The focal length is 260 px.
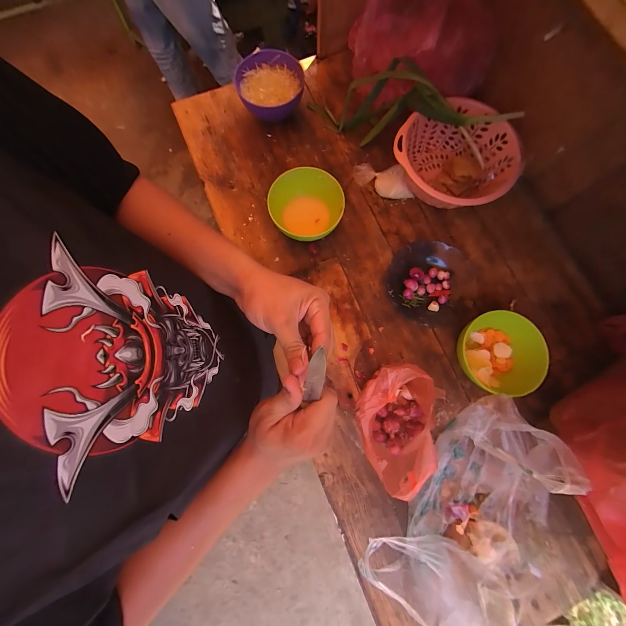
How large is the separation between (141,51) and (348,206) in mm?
1886

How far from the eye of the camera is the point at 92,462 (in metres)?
0.160

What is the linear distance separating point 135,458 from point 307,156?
26.07 inches

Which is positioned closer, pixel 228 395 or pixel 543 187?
pixel 228 395

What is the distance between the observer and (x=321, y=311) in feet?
0.879

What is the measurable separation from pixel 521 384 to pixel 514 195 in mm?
453

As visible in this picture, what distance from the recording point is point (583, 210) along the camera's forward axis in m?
0.550

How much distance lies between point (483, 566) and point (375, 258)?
53.9 cm

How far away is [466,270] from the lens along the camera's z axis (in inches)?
21.87

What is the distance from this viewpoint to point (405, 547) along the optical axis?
0.391m

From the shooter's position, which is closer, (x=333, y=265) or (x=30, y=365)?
(x=30, y=365)

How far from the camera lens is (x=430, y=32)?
1.670 feet

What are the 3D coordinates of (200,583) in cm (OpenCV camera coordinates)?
(-47.8, 114.8, 111.9)

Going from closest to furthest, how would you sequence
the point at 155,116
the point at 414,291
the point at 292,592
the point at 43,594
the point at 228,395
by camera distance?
the point at 43,594 < the point at 228,395 < the point at 414,291 < the point at 292,592 < the point at 155,116

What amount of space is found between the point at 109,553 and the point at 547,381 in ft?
2.268

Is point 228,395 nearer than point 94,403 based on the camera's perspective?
No

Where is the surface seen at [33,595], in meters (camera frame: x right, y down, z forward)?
(-0.138, 0.140, 0.131)

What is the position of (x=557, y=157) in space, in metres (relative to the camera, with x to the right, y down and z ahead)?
(0.493, -0.314, 0.531)

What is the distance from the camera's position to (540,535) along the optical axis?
429 millimetres

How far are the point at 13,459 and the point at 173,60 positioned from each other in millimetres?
1566

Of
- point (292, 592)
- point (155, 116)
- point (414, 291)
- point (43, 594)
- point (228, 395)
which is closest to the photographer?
point (43, 594)

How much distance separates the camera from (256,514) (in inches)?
46.52

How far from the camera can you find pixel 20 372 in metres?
0.137
